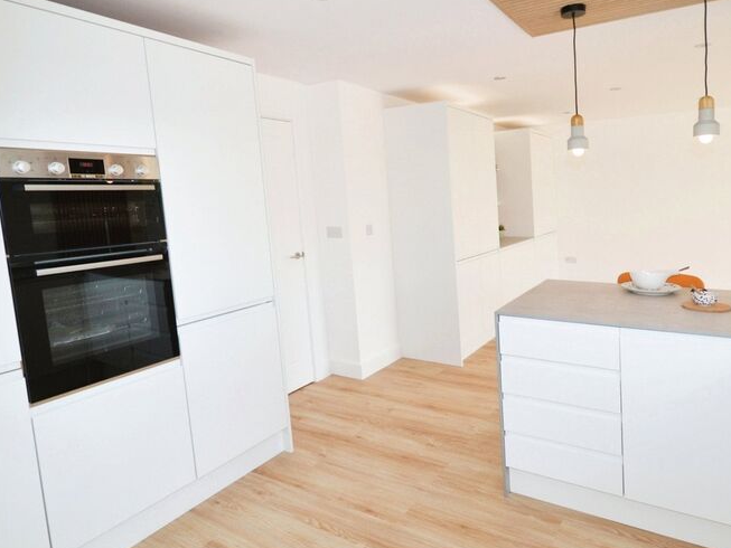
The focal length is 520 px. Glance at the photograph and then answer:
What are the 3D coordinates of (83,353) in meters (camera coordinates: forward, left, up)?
(2.20, 1.18, -0.34)

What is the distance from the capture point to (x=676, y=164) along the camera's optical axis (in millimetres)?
6877

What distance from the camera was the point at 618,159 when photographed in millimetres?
7273

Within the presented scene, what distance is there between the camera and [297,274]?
4334mm

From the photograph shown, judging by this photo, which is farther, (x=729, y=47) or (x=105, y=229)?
(x=729, y=47)

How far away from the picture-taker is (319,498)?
2.71 m

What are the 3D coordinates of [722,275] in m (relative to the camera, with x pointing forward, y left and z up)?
(6.79, -4.68, -0.03)

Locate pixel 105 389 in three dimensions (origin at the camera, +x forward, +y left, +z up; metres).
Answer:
(2.25, 1.11, -0.50)

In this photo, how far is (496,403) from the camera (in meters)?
3.74

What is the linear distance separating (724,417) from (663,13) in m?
2.30

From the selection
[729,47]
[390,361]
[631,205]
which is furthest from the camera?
[631,205]

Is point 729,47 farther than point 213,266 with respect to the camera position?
Yes

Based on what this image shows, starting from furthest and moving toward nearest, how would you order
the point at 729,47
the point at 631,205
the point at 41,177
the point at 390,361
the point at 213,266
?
the point at 631,205 → the point at 390,361 → the point at 729,47 → the point at 213,266 → the point at 41,177

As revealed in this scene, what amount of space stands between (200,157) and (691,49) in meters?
3.49

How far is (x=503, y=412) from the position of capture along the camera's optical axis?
2547mm

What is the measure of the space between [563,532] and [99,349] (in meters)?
2.20

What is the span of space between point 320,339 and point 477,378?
4.54 ft

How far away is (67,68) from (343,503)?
2.31 metres

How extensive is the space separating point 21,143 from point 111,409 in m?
1.12

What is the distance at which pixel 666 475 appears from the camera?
2.12 m

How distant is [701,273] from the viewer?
6.89 m

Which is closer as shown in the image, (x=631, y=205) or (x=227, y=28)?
(x=227, y=28)

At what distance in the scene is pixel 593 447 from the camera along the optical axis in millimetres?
2299
